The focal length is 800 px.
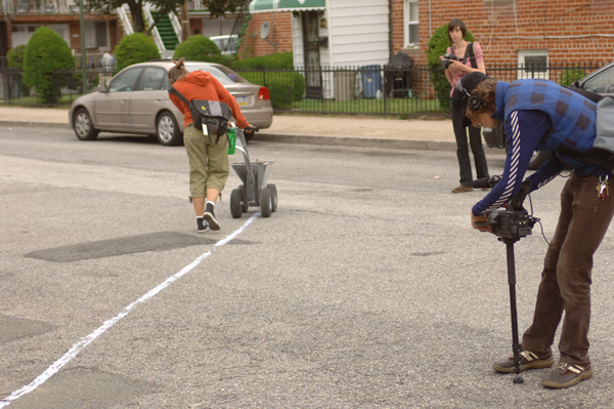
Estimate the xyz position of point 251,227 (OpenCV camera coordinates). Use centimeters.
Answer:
(-58, 23, 821)

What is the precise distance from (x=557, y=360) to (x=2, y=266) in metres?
4.71

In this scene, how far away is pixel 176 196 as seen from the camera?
10.2m

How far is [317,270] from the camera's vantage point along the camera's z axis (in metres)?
6.42

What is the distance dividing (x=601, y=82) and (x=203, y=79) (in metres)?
5.30

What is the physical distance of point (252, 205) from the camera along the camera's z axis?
871 centimetres

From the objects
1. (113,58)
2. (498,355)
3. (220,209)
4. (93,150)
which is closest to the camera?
(498,355)

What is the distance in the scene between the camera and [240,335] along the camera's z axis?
488 cm

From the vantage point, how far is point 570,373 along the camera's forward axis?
3939 millimetres

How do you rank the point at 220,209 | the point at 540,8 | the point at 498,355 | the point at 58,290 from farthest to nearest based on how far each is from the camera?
the point at 540,8 → the point at 220,209 → the point at 58,290 → the point at 498,355

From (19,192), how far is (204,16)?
36.2m

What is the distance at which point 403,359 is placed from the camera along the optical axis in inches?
173

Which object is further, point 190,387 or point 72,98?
point 72,98

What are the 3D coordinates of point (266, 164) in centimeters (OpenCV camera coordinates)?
(-44, -43, 861)

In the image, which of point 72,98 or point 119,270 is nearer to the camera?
point 119,270

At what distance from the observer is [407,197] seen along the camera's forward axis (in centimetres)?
967

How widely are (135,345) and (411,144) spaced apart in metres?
10.9

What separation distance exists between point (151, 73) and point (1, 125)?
8.42m

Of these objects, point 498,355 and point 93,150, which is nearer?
point 498,355

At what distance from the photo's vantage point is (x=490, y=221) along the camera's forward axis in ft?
12.7

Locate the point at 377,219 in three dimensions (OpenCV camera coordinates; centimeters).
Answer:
(73, 16, 834)

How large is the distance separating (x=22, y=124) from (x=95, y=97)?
595cm

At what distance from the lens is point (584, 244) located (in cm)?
384
